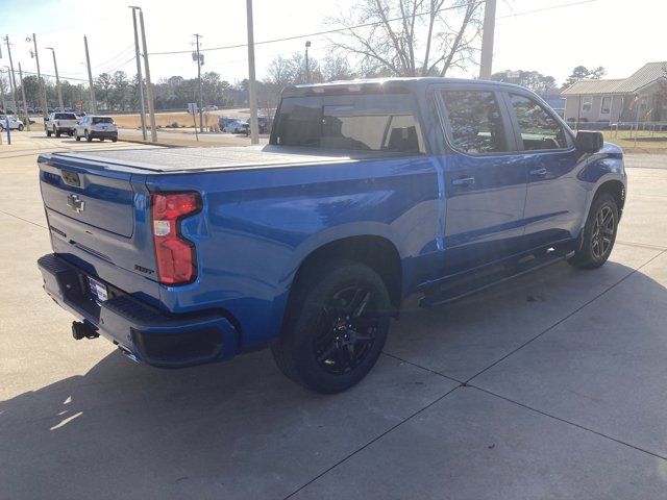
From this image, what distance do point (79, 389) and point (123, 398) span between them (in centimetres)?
35

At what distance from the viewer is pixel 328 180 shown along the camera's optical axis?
302 centimetres

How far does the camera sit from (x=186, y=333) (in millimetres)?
2605

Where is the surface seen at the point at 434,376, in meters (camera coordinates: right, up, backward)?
(0.68, -0.86, -3.68)

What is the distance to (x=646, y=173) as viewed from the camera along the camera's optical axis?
15352mm

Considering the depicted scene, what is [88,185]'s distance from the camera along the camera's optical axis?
3041mm

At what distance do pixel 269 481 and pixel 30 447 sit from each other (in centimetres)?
136

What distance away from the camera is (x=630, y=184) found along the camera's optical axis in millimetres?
12773

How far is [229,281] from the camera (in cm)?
269

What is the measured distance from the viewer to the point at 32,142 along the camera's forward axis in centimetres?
3541

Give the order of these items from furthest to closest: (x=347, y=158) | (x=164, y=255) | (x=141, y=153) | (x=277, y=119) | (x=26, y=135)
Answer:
(x=26, y=135)
(x=277, y=119)
(x=141, y=153)
(x=347, y=158)
(x=164, y=255)

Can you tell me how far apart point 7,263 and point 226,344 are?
504 centimetres

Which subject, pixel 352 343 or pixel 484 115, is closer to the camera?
pixel 352 343

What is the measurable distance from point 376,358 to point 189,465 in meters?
1.40

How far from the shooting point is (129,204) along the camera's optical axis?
267cm

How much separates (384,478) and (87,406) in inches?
75.3

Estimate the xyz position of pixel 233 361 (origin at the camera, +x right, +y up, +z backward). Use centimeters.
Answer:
(-73, -82, -397)

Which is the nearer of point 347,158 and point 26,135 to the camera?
point 347,158

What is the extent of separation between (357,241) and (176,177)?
1.24m

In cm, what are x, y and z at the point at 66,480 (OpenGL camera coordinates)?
(-132, -114, -267)

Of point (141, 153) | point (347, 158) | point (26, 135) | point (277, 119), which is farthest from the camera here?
point (26, 135)

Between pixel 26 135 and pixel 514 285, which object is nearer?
pixel 514 285

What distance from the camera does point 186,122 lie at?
7938 centimetres
